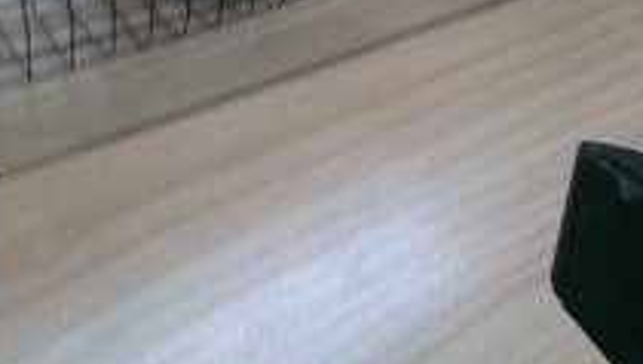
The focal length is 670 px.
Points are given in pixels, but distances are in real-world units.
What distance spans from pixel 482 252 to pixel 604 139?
7.3cm

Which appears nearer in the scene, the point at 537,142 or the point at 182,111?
the point at 182,111

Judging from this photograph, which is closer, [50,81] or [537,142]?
[50,81]

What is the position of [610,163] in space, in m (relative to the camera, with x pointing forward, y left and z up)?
(0.094, -0.038, 0.002)

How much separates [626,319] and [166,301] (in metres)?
0.111

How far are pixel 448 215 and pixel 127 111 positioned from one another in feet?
0.338

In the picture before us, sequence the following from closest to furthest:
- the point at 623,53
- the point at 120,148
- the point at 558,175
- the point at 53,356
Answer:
the point at 53,356 < the point at 120,148 < the point at 558,175 < the point at 623,53

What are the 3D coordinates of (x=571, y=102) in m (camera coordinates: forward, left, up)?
(0.249, -0.087, 0.028)

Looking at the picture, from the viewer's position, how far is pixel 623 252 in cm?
9.0

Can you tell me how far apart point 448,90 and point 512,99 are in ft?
0.076

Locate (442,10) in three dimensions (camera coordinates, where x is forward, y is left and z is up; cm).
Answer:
(26.7, -4.6, 6.7)

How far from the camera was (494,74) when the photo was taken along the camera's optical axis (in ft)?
0.819

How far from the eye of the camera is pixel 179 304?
0.552 feet

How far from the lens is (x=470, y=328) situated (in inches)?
7.23

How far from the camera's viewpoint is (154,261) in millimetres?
174

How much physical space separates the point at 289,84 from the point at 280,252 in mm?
66

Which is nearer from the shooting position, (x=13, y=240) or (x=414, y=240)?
(x=13, y=240)

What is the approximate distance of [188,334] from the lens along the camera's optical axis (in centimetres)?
16.4

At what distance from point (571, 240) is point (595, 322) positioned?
0.038ft

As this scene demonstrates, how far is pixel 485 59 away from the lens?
0.834ft

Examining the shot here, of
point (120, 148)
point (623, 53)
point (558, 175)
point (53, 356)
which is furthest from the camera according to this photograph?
point (623, 53)

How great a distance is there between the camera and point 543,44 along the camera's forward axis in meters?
0.266

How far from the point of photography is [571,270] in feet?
0.328
